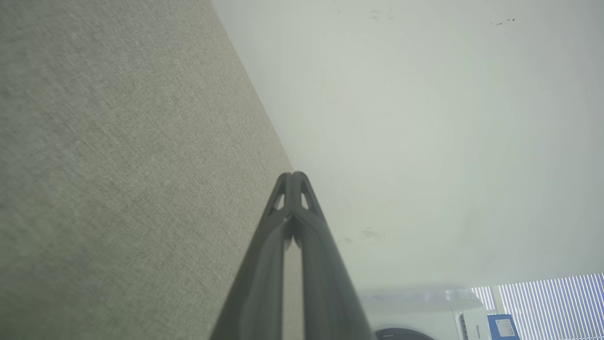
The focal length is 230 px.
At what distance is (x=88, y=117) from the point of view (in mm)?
137

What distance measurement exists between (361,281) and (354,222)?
414mm

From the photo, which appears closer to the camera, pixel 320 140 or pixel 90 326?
pixel 90 326

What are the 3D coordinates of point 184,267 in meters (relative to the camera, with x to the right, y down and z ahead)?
(-0.089, 0.083, 0.175)

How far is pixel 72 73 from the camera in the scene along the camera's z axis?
0.133 m

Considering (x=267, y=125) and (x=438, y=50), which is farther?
(x=438, y=50)

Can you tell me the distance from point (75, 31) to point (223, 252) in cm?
19.8

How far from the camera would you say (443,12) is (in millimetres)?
470

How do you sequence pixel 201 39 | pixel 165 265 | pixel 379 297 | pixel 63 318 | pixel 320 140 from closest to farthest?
pixel 63 318 → pixel 165 265 → pixel 201 39 → pixel 320 140 → pixel 379 297

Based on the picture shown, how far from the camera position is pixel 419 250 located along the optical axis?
3.007 ft

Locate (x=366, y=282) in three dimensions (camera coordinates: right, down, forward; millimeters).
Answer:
(312, 577, 1078)

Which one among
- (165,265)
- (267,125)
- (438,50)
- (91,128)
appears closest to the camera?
(91,128)

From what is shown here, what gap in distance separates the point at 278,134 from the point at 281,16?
0.288 metres

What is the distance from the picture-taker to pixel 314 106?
608mm

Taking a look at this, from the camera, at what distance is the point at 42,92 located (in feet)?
0.384

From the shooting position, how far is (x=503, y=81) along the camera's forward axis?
533 mm

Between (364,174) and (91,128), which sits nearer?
(91,128)

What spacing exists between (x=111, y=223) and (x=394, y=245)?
96.6 centimetres

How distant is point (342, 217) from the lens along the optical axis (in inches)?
33.26

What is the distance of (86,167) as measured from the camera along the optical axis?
13.0cm

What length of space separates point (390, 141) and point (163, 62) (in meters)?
0.585

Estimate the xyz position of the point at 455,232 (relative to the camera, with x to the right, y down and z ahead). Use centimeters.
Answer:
(57.4, 26.8, 83.8)

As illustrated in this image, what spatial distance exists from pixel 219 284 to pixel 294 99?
0.482 metres
